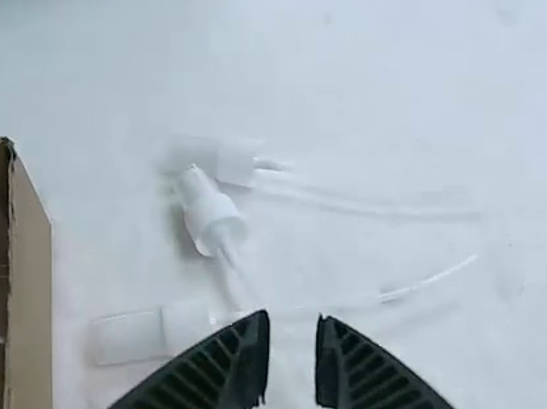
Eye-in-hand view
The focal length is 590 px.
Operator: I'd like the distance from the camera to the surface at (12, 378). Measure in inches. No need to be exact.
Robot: approximately 7 inches
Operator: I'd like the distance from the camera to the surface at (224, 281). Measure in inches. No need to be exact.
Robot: approximately 10 inches
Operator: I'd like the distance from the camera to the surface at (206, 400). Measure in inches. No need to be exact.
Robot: approximately 4 inches
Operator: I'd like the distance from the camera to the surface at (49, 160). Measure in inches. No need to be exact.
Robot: approximately 12 inches
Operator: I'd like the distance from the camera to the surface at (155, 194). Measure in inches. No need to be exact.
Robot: approximately 11 inches
